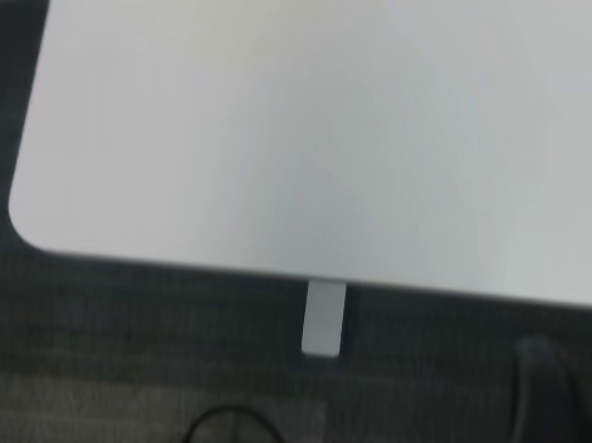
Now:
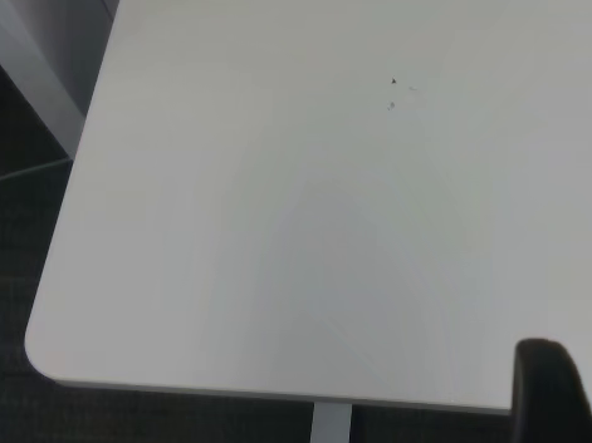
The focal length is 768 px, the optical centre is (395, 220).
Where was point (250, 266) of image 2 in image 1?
[243, 137]
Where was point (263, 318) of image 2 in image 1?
[257, 193]
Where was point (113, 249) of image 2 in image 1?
[96, 112]
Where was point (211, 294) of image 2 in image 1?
[202, 165]
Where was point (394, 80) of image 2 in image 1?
out of view
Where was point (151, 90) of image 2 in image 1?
out of view
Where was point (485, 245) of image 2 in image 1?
[495, 122]
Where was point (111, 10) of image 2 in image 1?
out of view
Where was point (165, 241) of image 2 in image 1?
[151, 106]
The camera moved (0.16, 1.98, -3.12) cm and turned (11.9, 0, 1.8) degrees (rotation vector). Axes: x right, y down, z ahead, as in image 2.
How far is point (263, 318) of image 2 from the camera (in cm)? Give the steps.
In image 1: (257, 193)
Lens distortion: small
Without the rotation = (257, 193) rotated by (-11.9, 0, -1.8) degrees = (257, 358)
Disparity in y = 358 − 318 = 40 px
Pixels from centre = 358 − 220 = 138 px
Depth = (focal length × move down − pixels from centre × move ahead) / disparity = (768 × 1.98 − 138 × (-3.12)) / 40 = (1520.64 − (-430.56)) / 40 = 1951.2 / 40 = 48.8 cm
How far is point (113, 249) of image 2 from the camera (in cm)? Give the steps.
In image 1: (96, 112)
Lens distortion: small
Without the rotation = (96, 112) rotated by (-11.9, 0, -1.8) degrees = (97, 282)
Disparity in y = 282 − 249 = 33 px
Pixels from centre = 282 − 220 = 62 px
Depth = (focal length × move down − pixels from centre × move ahead) / disparity = (768 × 1.98 − 62 × (-3.12)) / 33 = (1520.64 − (-193.44)) / 33 = 1714.08 / 33 = 51.9 cm
